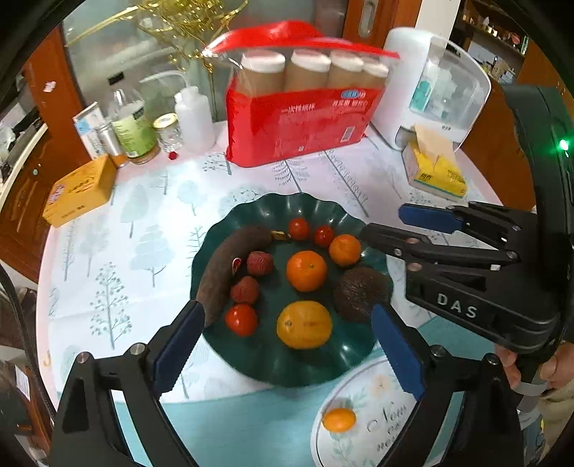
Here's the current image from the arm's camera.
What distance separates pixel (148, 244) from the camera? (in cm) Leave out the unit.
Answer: 27.9
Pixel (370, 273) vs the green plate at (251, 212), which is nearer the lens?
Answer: pixel (370, 273)
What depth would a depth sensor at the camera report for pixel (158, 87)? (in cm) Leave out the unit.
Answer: 28.5
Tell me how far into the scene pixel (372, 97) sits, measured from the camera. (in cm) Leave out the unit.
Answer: 29.6
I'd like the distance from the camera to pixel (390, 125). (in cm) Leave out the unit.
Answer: 38.2
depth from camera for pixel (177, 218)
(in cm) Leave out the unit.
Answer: 30.3
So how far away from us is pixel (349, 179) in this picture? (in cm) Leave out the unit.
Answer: 36.4
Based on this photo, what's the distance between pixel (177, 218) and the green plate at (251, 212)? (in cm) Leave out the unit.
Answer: 11.8
